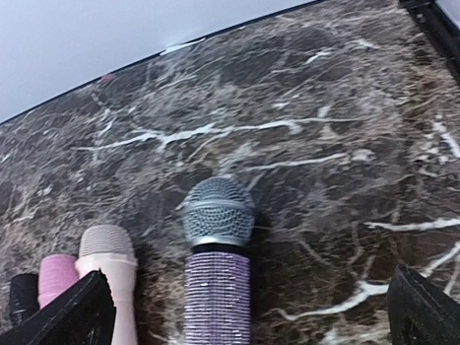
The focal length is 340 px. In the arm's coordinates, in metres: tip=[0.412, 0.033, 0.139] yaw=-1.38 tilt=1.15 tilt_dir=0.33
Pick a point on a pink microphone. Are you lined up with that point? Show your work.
Pink microphone: at (58, 275)
Spot straight below the gripper: (312, 324)
Error right in the picture ≈ -0.195 m
Error up in the picture ≈ 0.026 m
Picture right, in the arm's axes = (cos(yaw), sin(yaw)) = (cos(-1.38), sin(-1.38)) = (0.190, -0.982)
Picture up, in the arm's axes = (-sin(yaw), cos(yaw)) = (0.982, 0.190)
Move = error right · picture right + error up · picture up = -0.195 · (0.190, -0.982) + 0.026 · (0.982, 0.190) = (-0.012, 0.196) m
New position = tip + move = (0.412, 0.033) + (-0.012, 0.196) = (0.400, 0.229) m
Distance to move = √((-0.012)² + 0.196²) = 0.196 m
Lined up (within 0.02 m)? 0.196 ≥ 0.02, so no
